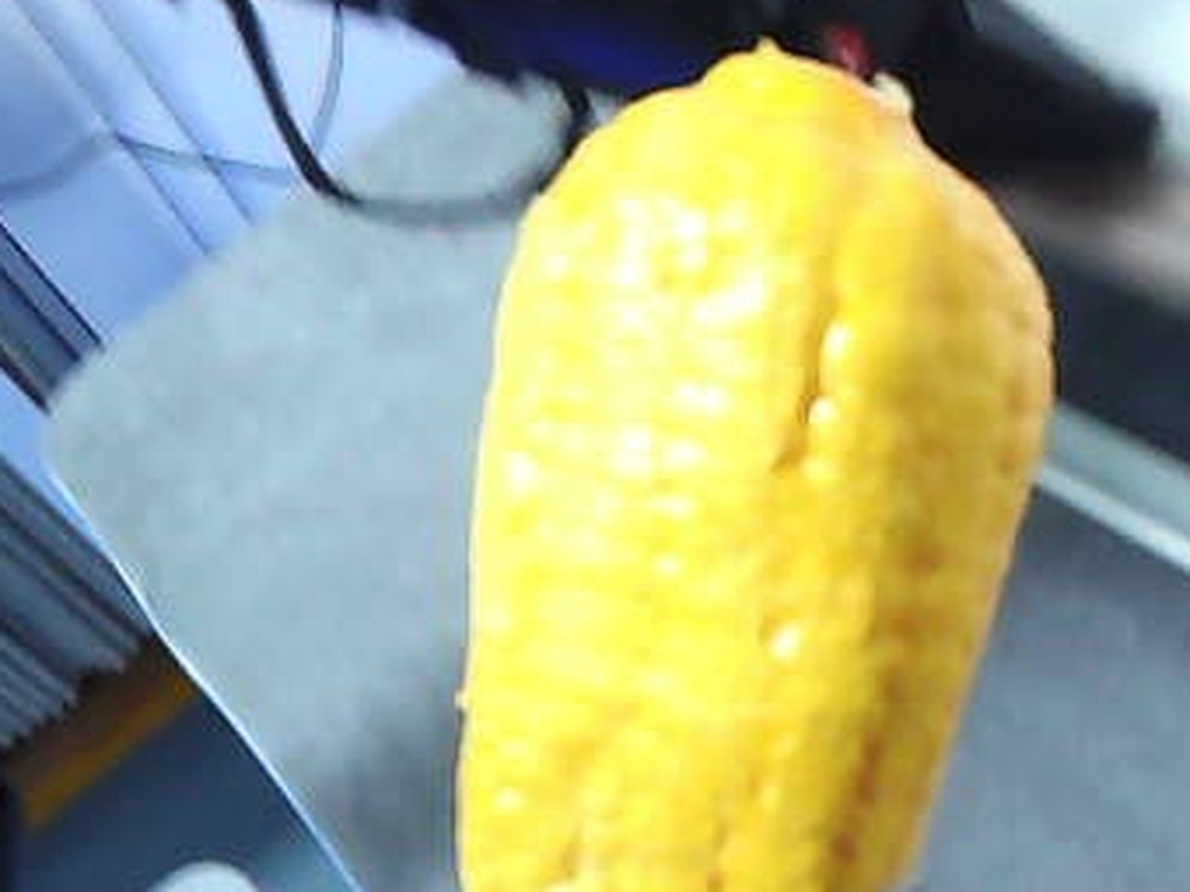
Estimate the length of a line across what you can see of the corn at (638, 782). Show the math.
True size ≈ 3.6 cm
Edges: (461, 758), (922, 822)
Size in the image = sqrt((922 - 461)^2 + (822 - 758)^2) = 465 px
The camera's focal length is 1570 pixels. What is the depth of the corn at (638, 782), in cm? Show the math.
Distance from the camera = focal length * true size / size in the image = 1570 * 3.6 / 465 = 12.2 cm
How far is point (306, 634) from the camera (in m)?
0.650
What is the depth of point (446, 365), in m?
0.717
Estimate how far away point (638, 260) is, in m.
0.108
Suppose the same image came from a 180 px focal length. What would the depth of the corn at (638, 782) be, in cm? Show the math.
Distance from the camera = focal length * true size / size in the image = 180 * 3.6 / 465 = 1.4 cm
